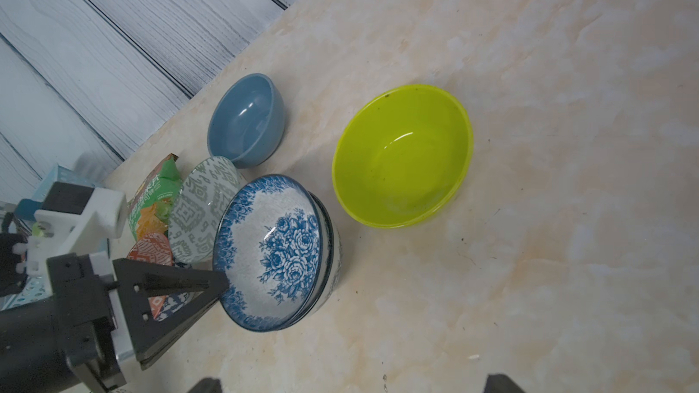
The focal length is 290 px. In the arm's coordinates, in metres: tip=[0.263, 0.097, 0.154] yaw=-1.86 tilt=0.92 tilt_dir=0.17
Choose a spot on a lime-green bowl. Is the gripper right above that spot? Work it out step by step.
Lime-green bowl: at (405, 145)
Spot straight below the gripper: (447, 347)
Offset right in the picture ~ -0.020 m
Offset up in the picture ~ 0.157 m
Picture right, in the arm's axes = (cos(yaw), sin(yaw)) = (cos(-1.86), sin(-1.86)) = (-0.285, -0.958)
Picture up, in the arm's axes = (-sin(yaw), cos(yaw)) = (0.958, -0.285)
Move = offset right * picture right + offset up * picture up = -0.020 * (-0.285, -0.958) + 0.157 * (0.958, -0.285) = (0.156, -0.026) m
Goal = tip + move = (0.263, 0.097) + (0.156, -0.026) = (0.419, 0.071) m
Distance to move = sqrt(0.156**2 + (-0.026)**2) = 0.158 m
Lined up (within 0.02 m)? 0.158 >= 0.02, so no
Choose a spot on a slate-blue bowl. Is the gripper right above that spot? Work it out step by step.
Slate-blue bowl: at (247, 124)
Spot straight below the gripper: (447, 347)
Offset right in the picture ~ -0.236 m
Offset up in the picture ~ 0.249 m
Picture right, in the arm's axes = (cos(yaw), sin(yaw)) = (cos(-1.86), sin(-1.86)) = (-0.285, -0.958)
Picture up, in the arm's axes = (-sin(yaw), cos(yaw)) = (0.958, -0.285)
Move = offset right * picture right + offset up * picture up = -0.236 * (-0.285, -0.958) + 0.249 * (0.958, -0.285) = (0.306, 0.155) m
Goal = tip + move = (0.263, 0.097) + (0.306, 0.155) = (0.569, 0.252) m
Distance to move = sqrt(0.306**2 + 0.155**2) = 0.343 m
Lined up (within 0.02 m)? 0.343 >= 0.02, so no
